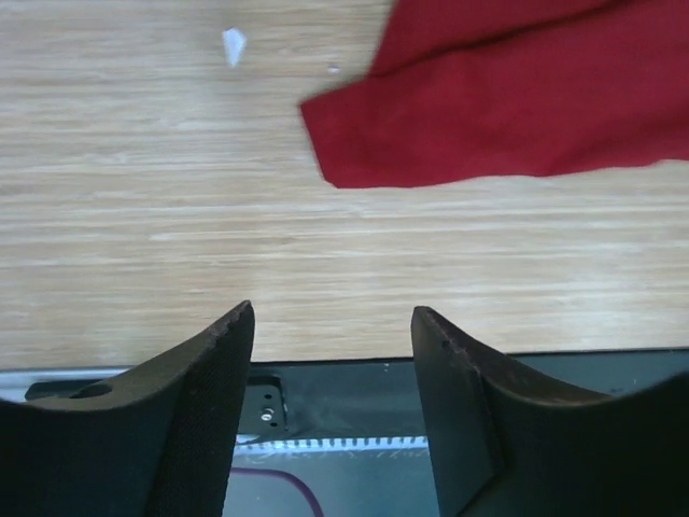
lateral offset of the maroon t-shirt near column 495, row 108 from the gripper fingers? Use a full sentence.
Centering the tool tip on the maroon t-shirt near column 495, row 108 calls for a sideways translation of 7.8 cm right.

gripper to the black rail near column 355, row 389: go left or go right? Use a full sentence.
The black rail near column 355, row 389 lies to the gripper's right.

How much further along its pointing direction must the tool tip go to reach the level of the black rail near column 355, row 389? Use a full sentence.
Along the tool axis, the black rail near column 355, row 389 sits beyond the tool tip by 6.0 cm.

